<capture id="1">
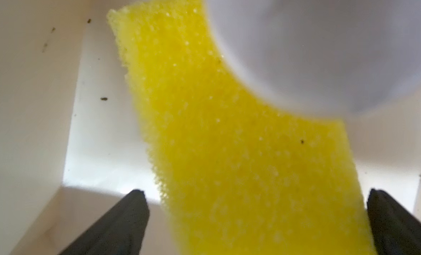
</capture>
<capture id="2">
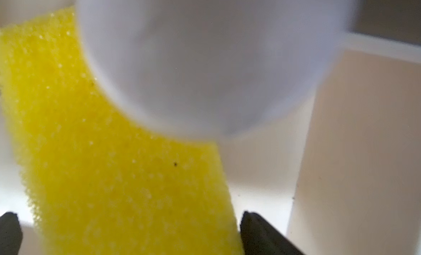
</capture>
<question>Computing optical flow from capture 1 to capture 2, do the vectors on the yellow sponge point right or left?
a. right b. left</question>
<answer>b</answer>
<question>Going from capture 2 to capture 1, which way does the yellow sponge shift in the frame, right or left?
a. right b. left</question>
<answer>a</answer>
